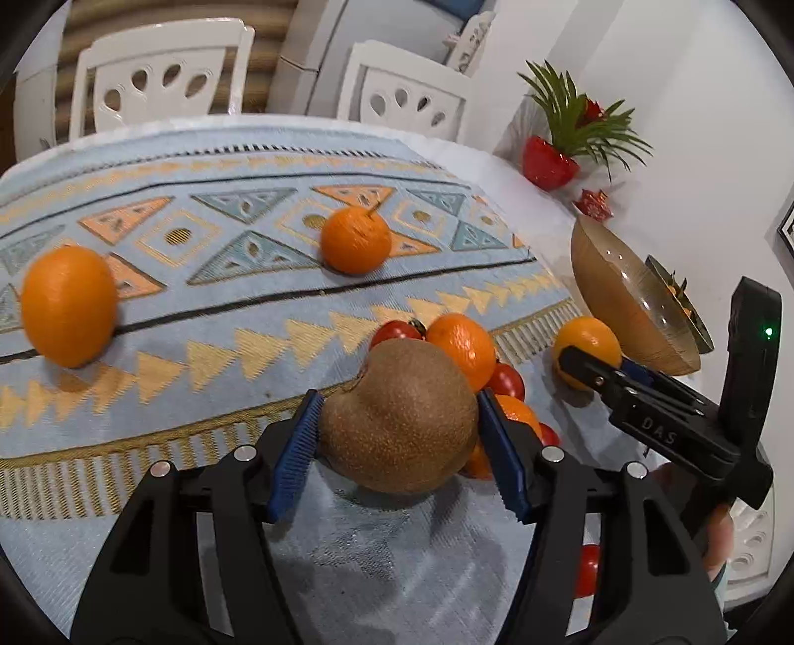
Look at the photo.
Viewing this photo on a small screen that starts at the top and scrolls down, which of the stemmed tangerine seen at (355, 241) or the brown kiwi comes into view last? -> the brown kiwi
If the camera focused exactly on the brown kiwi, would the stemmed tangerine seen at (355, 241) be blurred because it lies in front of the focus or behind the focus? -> behind the focus
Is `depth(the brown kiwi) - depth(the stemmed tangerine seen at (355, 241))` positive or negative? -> negative
